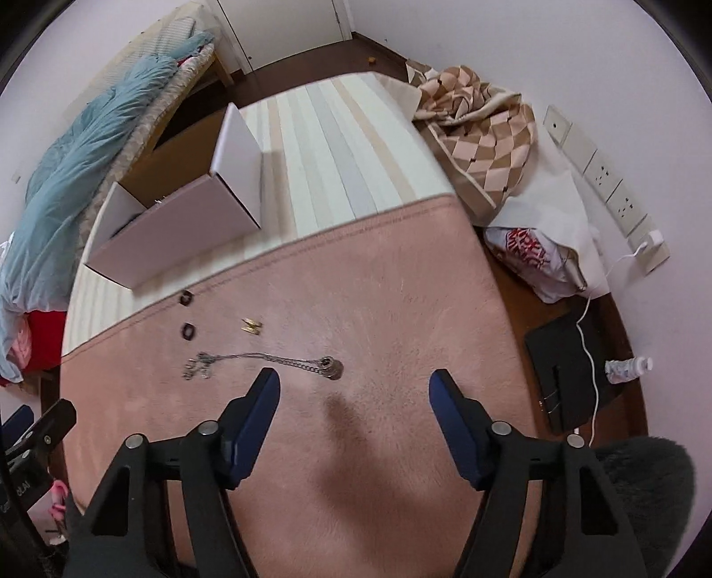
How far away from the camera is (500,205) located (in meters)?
0.51

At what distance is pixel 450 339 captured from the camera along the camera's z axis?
154 mm

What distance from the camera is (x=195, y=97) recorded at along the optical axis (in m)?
1.52

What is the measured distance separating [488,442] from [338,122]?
0.30 metres

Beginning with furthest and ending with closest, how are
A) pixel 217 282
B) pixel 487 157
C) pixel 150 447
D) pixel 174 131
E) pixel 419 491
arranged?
pixel 174 131, pixel 487 157, pixel 217 282, pixel 419 491, pixel 150 447

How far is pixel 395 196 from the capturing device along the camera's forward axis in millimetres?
198

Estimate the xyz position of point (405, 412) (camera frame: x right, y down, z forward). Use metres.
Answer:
(0.029, 0.062, 0.144)

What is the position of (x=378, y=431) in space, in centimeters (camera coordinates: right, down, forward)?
(1.4, 7.3, 14.3)

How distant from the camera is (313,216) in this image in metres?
0.21

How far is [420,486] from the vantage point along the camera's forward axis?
0.13 meters

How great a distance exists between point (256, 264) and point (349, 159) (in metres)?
0.12

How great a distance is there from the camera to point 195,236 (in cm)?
19.4

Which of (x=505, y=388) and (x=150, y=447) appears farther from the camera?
(x=505, y=388)

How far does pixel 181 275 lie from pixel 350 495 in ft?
0.73

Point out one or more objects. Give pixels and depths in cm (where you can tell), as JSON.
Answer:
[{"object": "pink mat", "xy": [401, 311], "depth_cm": 16.6}, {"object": "silver necklace", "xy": [327, 365]}]

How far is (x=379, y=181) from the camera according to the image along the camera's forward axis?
8.14 inches

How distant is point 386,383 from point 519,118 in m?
0.64

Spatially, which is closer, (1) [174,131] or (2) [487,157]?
(2) [487,157]
